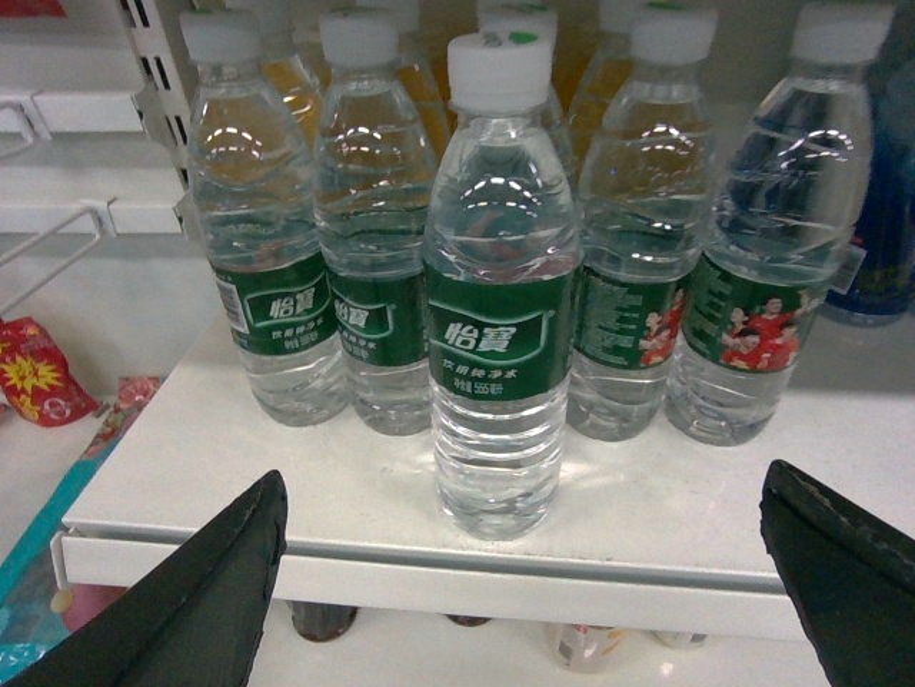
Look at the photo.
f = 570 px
Tell me how the hand must move, in its own frame, to be at the cap at 499,69.

0.1 inches left, 2.3 inches up, 4.4 inches forward

